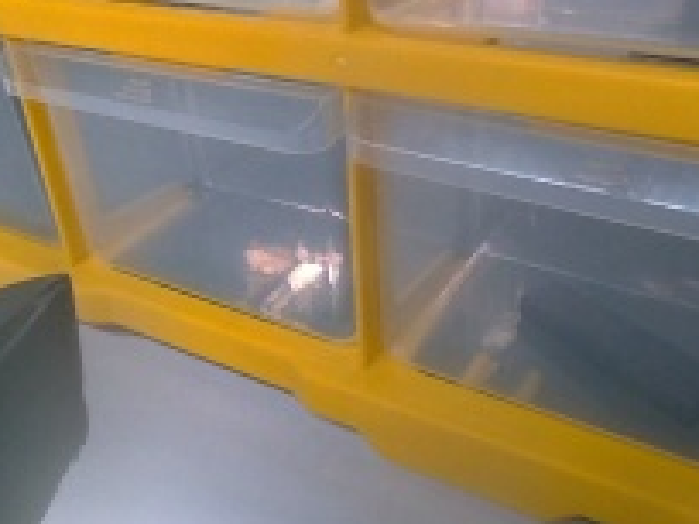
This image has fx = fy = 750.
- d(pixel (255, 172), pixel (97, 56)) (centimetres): 5.4
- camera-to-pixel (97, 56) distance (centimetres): 20.6
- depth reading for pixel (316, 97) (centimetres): 17.1
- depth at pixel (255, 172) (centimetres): 20.6
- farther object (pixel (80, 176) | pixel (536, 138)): pixel (80, 176)
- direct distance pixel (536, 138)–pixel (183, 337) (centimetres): 14.1
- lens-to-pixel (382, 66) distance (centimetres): 15.9
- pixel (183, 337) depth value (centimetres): 24.3
